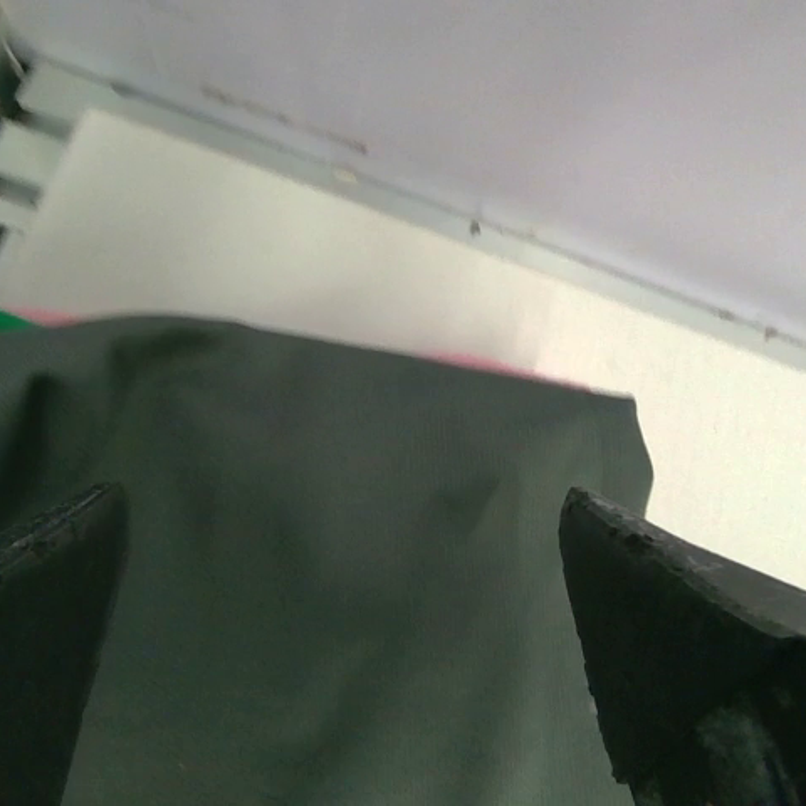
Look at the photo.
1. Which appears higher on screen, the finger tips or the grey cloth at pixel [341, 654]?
In the photo, the finger tips appear higher than the grey cloth at pixel [341, 654].
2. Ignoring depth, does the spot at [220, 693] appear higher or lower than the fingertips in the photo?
In the photo, the spot at [220, 693] appears lower than the fingertips.
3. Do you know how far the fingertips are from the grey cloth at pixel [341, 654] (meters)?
The fingertips are 0.04 m from the grey cloth at pixel [341, 654].
